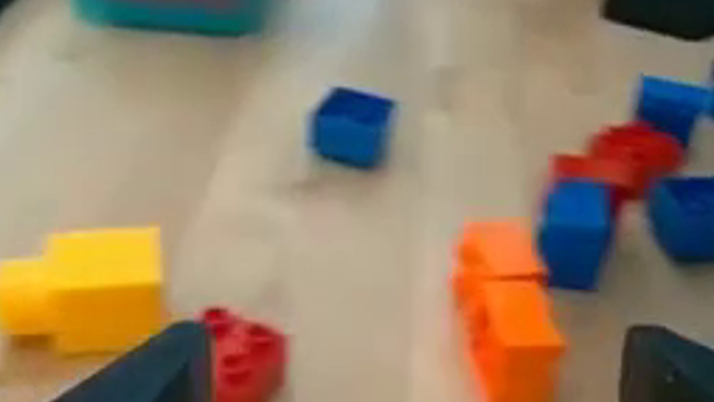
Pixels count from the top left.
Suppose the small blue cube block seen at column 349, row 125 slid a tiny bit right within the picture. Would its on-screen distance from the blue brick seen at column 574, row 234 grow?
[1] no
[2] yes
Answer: 1
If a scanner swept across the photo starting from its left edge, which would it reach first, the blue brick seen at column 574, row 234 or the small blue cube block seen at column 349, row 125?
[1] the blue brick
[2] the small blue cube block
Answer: 2
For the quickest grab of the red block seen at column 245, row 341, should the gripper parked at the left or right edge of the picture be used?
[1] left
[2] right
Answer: 1
